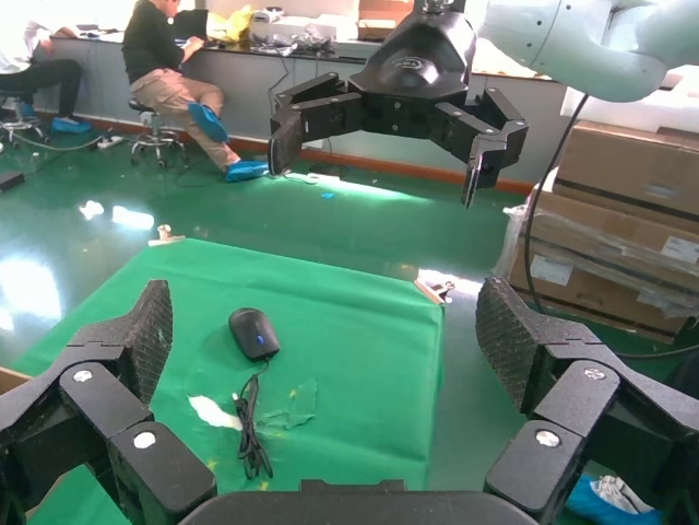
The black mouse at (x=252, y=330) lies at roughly 27.3 in from the camera.
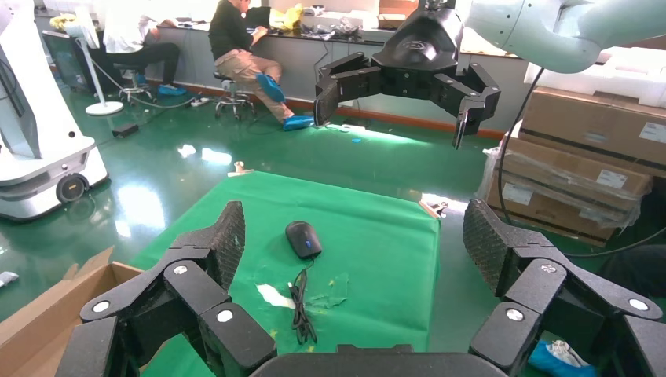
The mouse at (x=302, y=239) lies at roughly 27.1 in from the camera.
